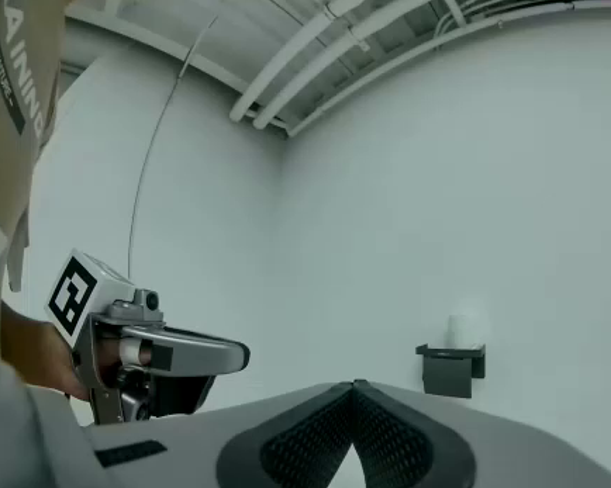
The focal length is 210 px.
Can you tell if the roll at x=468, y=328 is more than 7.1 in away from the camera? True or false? true
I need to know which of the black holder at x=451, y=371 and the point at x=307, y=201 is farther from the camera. the point at x=307, y=201
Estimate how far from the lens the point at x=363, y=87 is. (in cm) approximately 120.2 cm
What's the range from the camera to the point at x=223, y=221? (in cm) approximately 125.0 cm
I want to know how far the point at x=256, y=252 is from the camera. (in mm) approximately 1330 mm
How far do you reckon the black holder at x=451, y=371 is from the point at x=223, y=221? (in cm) approximately 127.8 cm
